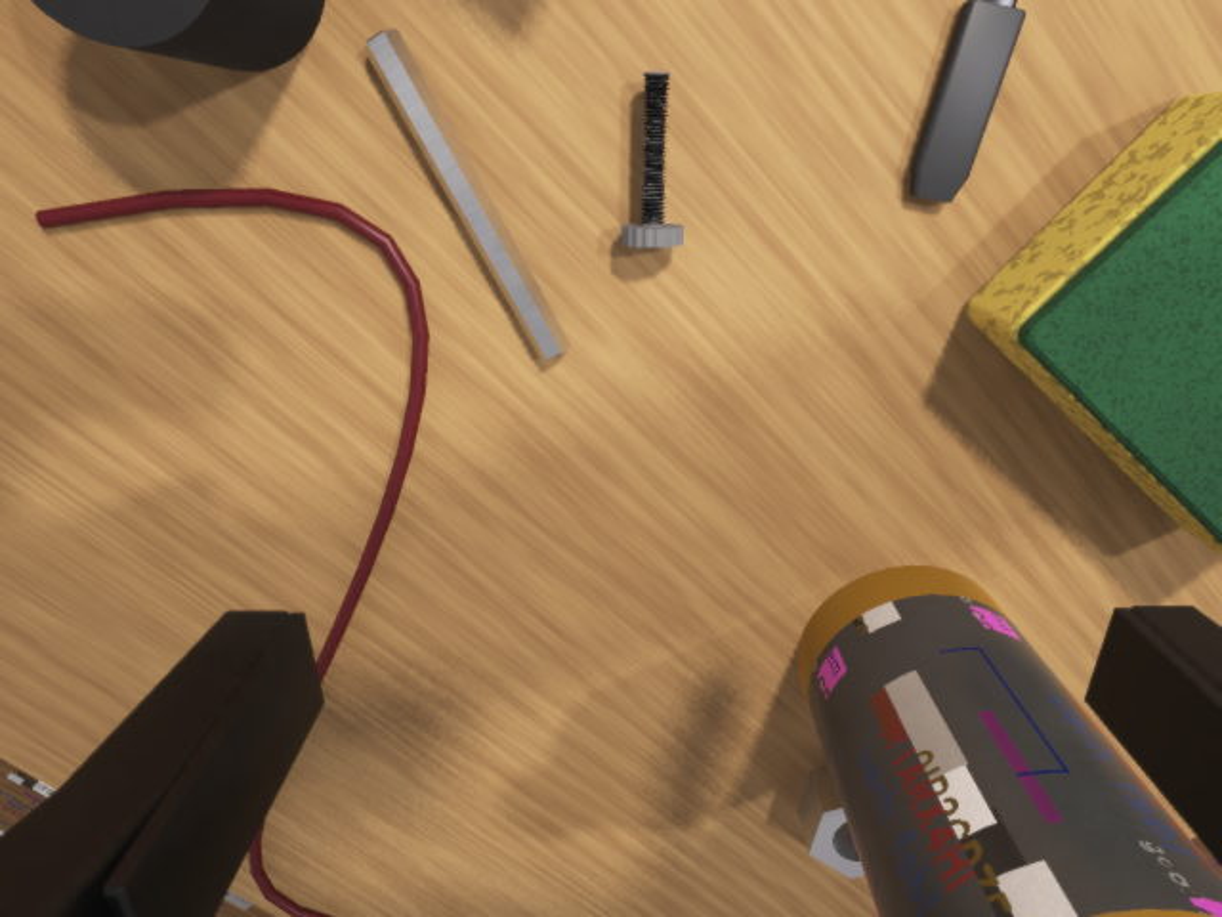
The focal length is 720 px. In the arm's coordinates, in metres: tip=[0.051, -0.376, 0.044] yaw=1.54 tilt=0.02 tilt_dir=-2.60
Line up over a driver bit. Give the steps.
Driver bit: at (464, 190)
Where the gripper would land: (660, 380)
Offset right in the image ≈ -0.045 m
Offset up in the image ≈ 0.048 m
Image right, in the arm's axes = (cos(yaw), sin(yaw)) = (cos(1.54), sin(1.54)) = (0.031, 1.000)
Image up, in the arm's axes = (-sin(yaw), cos(yaw)) = (-1.000, 0.031)
Move = offset right · image right + offset up · image up = -0.045 · (0.031, 1.000) + 0.048 · (-1.000, 0.031) = (-0.049, -0.044) m
Target = tip + move = (0.051, -0.376) + (-0.049, -0.044) = (0.002, -0.420) m
Length of the move = √((-0.049)² + (-0.044)²) = 0.066 m
Lined up already (within 0.02 m)? 0.066 ≥ 0.02, so no
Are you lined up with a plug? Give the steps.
Plug: at (965, 96)
Where the gripper would land: (660, 380)
Offset right in the image ≈ 0.065 m
Offset up in the image ≈ 0.065 m
Image right, in the arm's axes = (cos(yaw), sin(yaw)) = (cos(1.54), sin(1.54)) = (0.031, 1.000)
Image up, in the arm's axes = (-sin(yaw), cos(yaw)) = (-1.000, 0.031)
Move = offset right · image right + offset up · image up = 0.065 · (0.031, 1.000) + 0.065 · (-1.000, 0.031) = (-0.063, 0.067) m
Target = tip + move = (0.051, -0.376) + (-0.063, 0.067) = (-0.012, -0.309) m
Length of the move = √((-0.063)² + 0.067²) = 0.092 m
Lined up (within 0.02 m)? 0.092 ≥ 0.02, so no
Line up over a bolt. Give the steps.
Bolt: at (653, 197)
Where the gripper would land: (660, 380)
Offset right in the image ≈ -0.002 m
Offset up in the image ≈ 0.045 m
Image right, in the arm's axes = (cos(yaw), sin(yaw)) = (cos(1.54), sin(1.54)) = (0.031, 1.000)
Image up, in the arm's axes = (-sin(yaw), cos(yaw)) = (-1.000, 0.031)
Move = offset right · image right + offset up · image up = -0.002 · (0.031, 1.000) + 0.045 · (-1.000, 0.031) = (-0.045, -0.001) m
Target = tip + move = (0.051, -0.376) + (-0.045, -0.001) = (0.006, -0.377) m
Length of the move = √((-0.045)² + (-0.001)²) = 0.045 m
Lined up already (within 0.02 m)? 0.045 ≥ 0.02, so no
